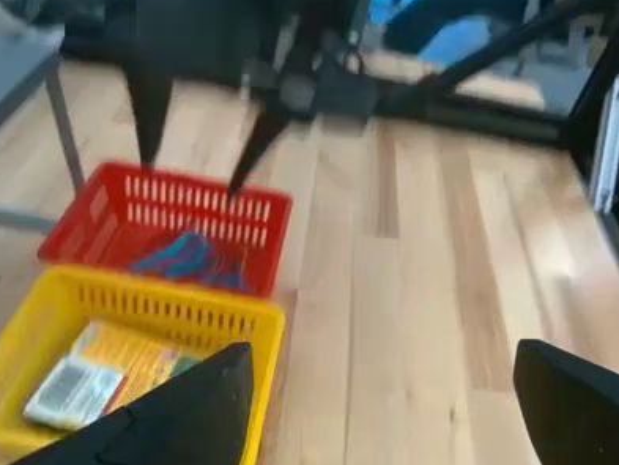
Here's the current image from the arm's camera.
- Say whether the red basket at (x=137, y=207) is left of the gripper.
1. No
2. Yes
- 2.
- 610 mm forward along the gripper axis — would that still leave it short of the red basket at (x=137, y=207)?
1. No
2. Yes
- 1.
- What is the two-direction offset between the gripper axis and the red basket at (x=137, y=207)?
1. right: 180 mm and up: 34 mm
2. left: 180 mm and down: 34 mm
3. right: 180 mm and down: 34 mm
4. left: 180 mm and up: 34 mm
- 2.
